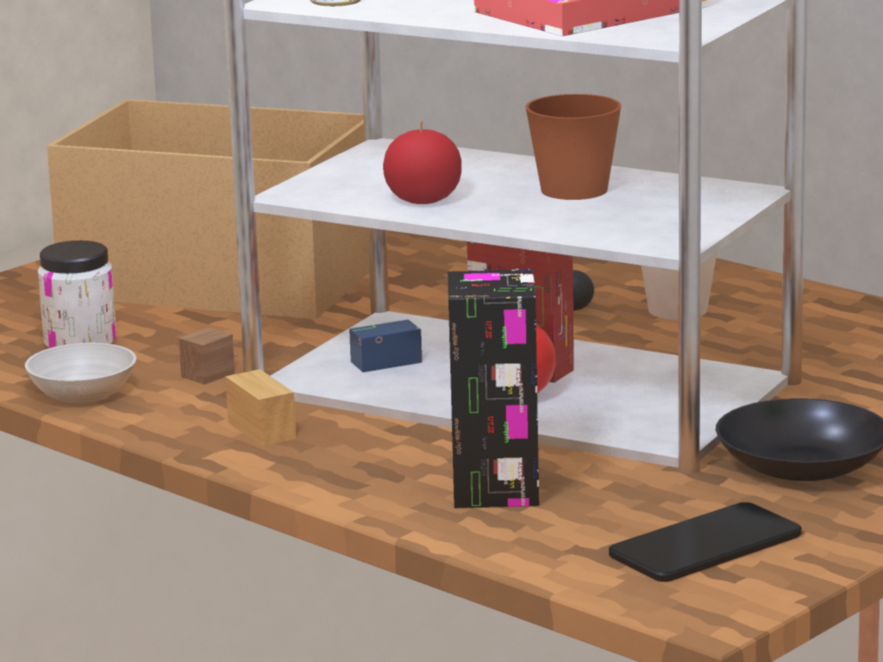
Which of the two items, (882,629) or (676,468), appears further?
(882,629)

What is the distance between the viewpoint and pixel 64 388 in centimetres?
267.2

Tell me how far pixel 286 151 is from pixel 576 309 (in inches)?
15.67

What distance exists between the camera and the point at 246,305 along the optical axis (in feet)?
8.785

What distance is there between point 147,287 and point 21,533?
1754 mm

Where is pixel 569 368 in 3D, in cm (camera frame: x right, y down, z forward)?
(12.5, 3.7, 272.0)

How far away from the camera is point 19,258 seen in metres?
6.077

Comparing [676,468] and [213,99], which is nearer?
[676,468]

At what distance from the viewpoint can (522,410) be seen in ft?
7.893

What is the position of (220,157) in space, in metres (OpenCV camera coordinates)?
(-0.231, -0.181, 2.900)

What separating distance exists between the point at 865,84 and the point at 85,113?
1.980 metres

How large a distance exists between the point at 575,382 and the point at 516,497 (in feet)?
0.952

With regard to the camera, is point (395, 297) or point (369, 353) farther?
point (395, 297)

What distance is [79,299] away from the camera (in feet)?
9.240

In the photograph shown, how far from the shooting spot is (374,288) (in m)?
2.902

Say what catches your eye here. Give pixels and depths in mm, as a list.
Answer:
- phone (704, 541): 2334 mm
- box (385, 346): 2740 mm

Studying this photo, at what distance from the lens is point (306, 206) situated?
8.630ft

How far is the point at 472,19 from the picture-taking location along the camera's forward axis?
8.267 ft
